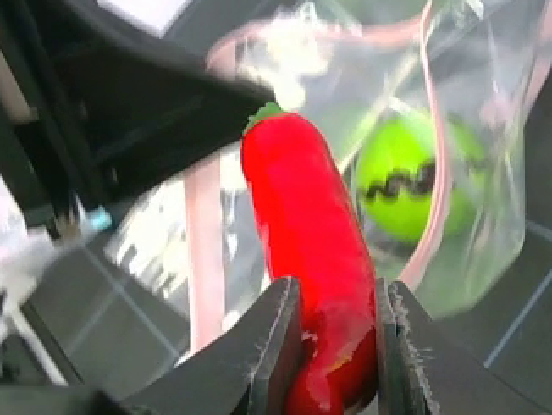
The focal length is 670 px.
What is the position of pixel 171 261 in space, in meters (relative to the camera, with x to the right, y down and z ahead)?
(-0.084, 0.045, 0.560)

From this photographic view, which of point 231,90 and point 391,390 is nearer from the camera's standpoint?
point 391,390

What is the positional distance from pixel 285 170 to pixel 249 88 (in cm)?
8.6

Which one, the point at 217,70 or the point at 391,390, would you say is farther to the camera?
the point at 217,70

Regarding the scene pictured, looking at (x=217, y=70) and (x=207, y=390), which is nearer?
(x=207, y=390)

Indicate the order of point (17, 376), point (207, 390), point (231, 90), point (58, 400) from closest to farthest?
point (58, 400)
point (207, 390)
point (231, 90)
point (17, 376)

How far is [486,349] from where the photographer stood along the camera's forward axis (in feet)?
1.226

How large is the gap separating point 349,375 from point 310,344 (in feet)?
0.035

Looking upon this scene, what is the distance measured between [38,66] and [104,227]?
433 mm

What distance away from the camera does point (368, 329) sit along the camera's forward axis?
0.128 m

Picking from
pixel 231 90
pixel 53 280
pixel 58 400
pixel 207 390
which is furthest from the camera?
pixel 53 280

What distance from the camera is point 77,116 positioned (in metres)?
0.234

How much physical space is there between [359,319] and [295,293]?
0.046 feet

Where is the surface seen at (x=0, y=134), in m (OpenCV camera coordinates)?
(-0.085, -0.023, 0.216)

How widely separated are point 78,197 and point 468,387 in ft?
0.639

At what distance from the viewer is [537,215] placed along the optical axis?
1.295ft

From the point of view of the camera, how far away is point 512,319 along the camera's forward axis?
0.373 meters

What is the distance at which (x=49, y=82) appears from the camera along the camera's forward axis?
22.1cm

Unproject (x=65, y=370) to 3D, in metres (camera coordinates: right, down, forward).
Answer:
(-0.175, 0.136, 0.575)

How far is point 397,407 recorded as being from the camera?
2.97 inches

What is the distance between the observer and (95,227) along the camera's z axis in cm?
64.4

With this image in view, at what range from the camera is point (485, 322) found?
38.2 cm

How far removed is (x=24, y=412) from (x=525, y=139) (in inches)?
16.99
